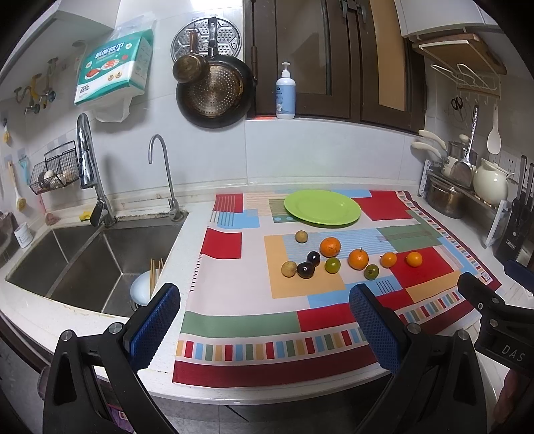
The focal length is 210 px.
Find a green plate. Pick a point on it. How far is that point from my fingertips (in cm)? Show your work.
Where the fingertips would meet: pixel (264, 280), depth: about 13.1 cm
Green plate: pixel (321, 207), depth: about 57.8 cm
Forward = object depth - fingertip depth = 57.8 - 13.1 = 44.7 cm
Right of the fingertips: about 16.5 cm
Down from the fingertips: about -9.2 cm
Total distance = sqrt(forward^2 + right^2 + down^2) = sqrt(44.7^2 + 16.5^2 + (-9.2)^2) = 48.5 cm
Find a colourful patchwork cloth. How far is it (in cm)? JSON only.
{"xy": [254, 326], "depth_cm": 26.5}
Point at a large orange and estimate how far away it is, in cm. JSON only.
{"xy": [330, 246], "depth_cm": 37.6}
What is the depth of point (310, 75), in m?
0.544
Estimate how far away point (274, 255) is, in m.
0.402
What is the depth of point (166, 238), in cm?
56.6
